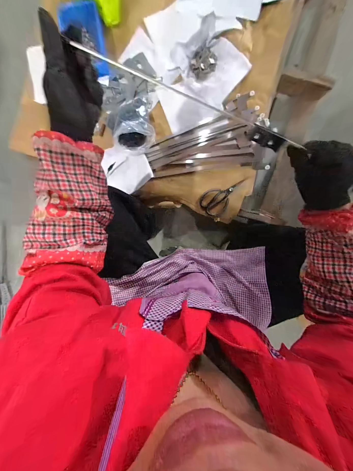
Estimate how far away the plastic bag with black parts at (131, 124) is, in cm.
60.7
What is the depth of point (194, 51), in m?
0.55
